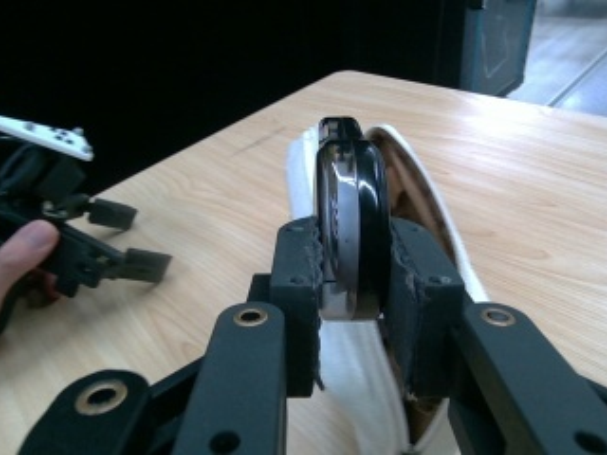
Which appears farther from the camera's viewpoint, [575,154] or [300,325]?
[575,154]

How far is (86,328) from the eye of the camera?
0.32m

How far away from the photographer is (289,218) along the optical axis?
0.39 meters

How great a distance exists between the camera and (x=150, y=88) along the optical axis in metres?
1.00

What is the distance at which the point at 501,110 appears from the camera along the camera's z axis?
48.8 cm

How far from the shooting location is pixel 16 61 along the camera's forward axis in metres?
0.79

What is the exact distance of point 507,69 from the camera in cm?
169.6

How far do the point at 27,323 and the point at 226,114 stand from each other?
0.95 m

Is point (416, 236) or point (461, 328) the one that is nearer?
point (461, 328)

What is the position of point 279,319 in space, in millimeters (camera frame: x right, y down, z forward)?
(-4, 16, 70)

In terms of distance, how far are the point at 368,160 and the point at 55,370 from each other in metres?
0.30

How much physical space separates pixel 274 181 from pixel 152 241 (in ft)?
0.45

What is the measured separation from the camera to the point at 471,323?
69mm

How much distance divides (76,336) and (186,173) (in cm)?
22.7

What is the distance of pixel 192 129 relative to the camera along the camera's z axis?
112.3cm

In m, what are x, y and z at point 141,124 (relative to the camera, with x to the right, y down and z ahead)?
(-0.392, -0.251, 1.009)

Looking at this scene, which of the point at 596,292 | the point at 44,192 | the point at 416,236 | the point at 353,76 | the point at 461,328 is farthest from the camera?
the point at 353,76
